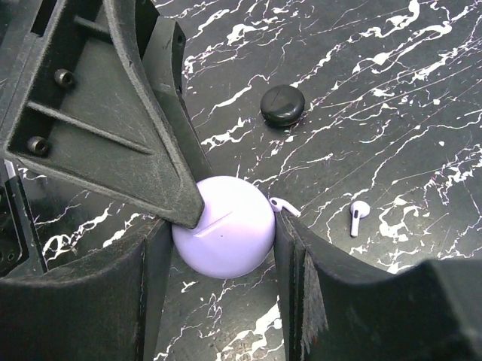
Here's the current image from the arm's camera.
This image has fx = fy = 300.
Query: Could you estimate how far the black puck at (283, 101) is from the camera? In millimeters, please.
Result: Its depth is about 319 mm.
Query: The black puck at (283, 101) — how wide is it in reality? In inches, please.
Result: 1.8 in
